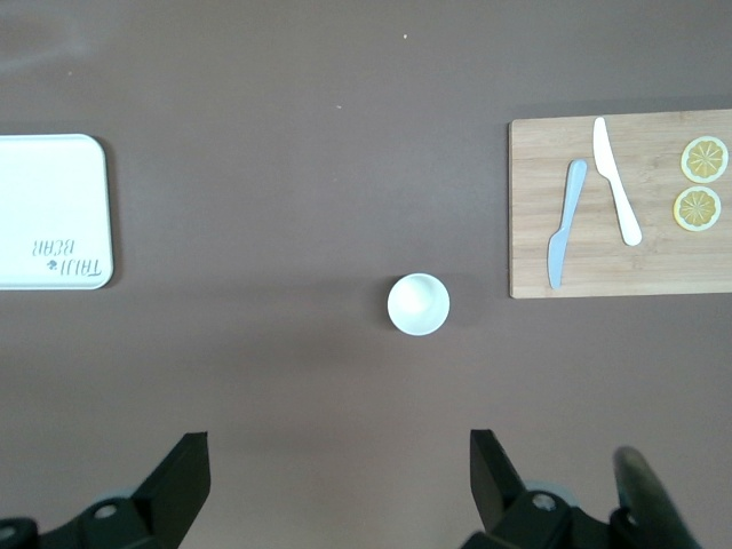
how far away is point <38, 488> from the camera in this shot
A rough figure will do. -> Approximately 69 cm.
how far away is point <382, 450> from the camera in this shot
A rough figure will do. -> Approximately 65 cm.
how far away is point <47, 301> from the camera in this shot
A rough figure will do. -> Approximately 65 cm.
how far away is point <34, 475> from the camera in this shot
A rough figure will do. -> Approximately 68 cm.
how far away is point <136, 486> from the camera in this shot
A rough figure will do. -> Approximately 68 cm.
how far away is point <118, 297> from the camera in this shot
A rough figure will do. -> Approximately 65 cm.
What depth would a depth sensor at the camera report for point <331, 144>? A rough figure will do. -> It's roughly 61 cm from the lens.
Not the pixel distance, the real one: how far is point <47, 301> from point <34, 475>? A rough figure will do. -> They're about 28 cm apart.
